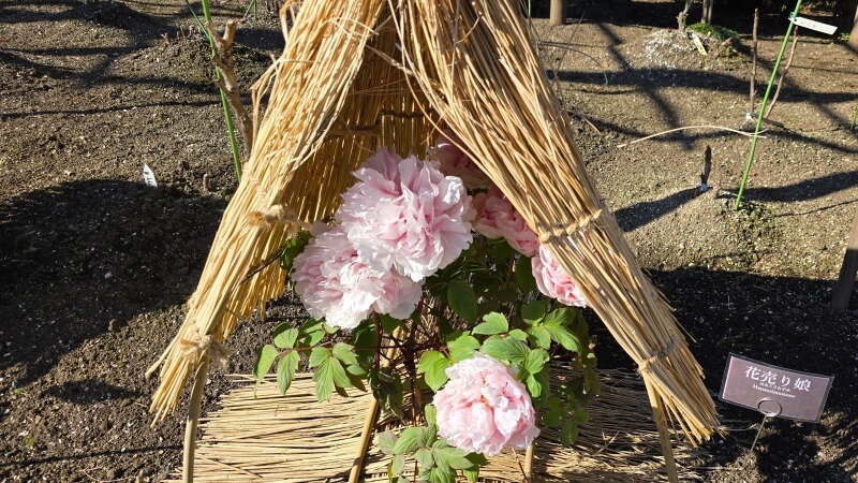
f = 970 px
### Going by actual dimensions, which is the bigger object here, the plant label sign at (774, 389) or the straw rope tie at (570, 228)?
The plant label sign

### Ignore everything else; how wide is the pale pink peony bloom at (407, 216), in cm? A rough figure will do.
16 cm

